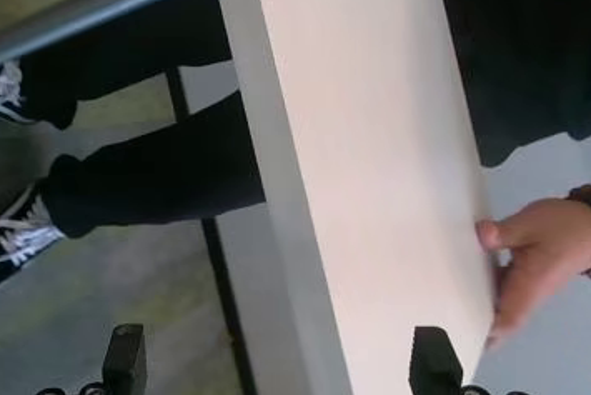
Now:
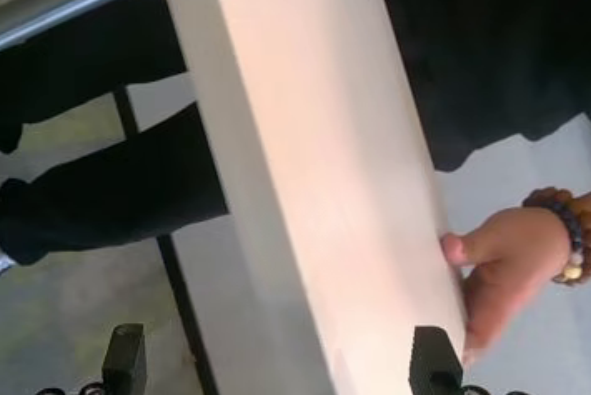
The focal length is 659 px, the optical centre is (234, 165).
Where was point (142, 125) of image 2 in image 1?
[192, 108]
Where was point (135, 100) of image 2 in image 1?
[187, 82]
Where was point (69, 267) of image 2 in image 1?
[114, 242]
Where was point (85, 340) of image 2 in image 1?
[126, 314]
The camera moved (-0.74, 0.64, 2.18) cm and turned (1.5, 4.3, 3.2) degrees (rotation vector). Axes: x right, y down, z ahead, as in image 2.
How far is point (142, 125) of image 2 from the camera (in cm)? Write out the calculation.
In image 1: (192, 108)
Lens distortion: small
Without the rotation = (192, 108) rotated by (-1.5, -4.3, -3.2) degrees = (139, 129)
Parallax in y = 129 - 125 = 4 px, too small to triangulate
Depth by eye ≈ 161.8 cm
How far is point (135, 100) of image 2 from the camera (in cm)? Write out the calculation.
In image 1: (187, 82)
Lens distortion: small
Without the rotation = (187, 82) rotated by (-1.5, -4.3, -3.2) degrees = (133, 103)
Parallax in y = 103 - 100 = 3 px, too small to triangulate
Depth by eye ≈ 161.5 cm
